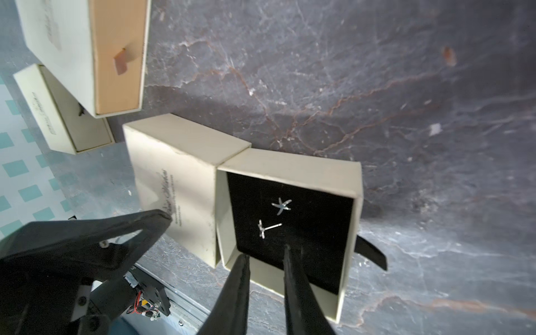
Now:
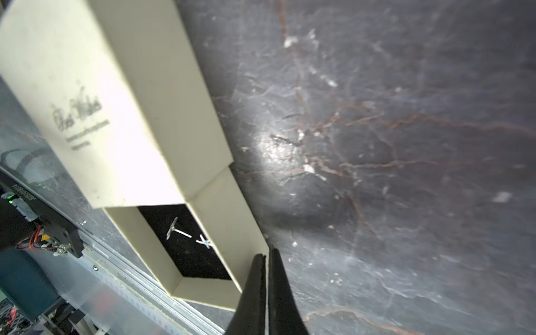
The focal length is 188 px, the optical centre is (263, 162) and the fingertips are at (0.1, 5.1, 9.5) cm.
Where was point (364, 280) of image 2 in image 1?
[385, 253]
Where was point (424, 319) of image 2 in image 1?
[464, 279]
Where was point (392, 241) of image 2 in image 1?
[383, 202]
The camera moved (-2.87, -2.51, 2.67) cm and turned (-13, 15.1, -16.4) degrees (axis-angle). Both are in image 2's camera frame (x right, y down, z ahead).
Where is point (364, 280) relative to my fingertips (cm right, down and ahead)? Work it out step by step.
In image 1: (385, 253)
Lens distortion: small
With the camera's turn undone = (385, 253) rotated by (13, -15.1, 16.4) degrees = (299, 217)
Disparity in x = 299 - 364 = -65 px
Pixels from centre = 299 - 263 = 36 px
Depth = (focal length · move right - pixels from centre · move ahead) / disparity = (188 · (-2.87) - 36 · 2.67) / (-65) = (-539.56 - 96.12) / (-65) = -635.68 / (-65) = 9.8 cm
Right of the camera ≈ 5.2 cm
Down from the camera ≈ 5.8 cm
Offset = (right, down, depth) - fingertips = (5.2, 5.8, 9.8) - (0.1, 5.1, 9.5) = (5.1, 0.7, 0.3) cm
Between the fingers? no
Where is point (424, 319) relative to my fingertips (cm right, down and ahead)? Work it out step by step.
In image 1: (464, 279)
Lens distortion: small
With the camera's turn undone = (464, 279) rotated by (13, -15.1, 16.4) degrees = (343, 243)
Disparity in x = 343 - 424 = -81 px
Pixels from centre = 343 - 263 = 80 px
Depth = (focal length · move right - pixels from centre · move ahead) / disparity = (188 · (-2.87) - 80 · 2.67) / (-81) = (-539.56 - 213.6) / (-81) = -753.16 / (-81) = 9.3 cm
Right of the camera ≈ 8.0 cm
Down from the camera ≈ 7.3 cm
Offset = (right, down, depth) - fingertips = (8.0, 7.3, 9.3) - (0.1, 5.1, 9.5) = (7.9, 2.2, -0.2) cm
Between the fingers? no
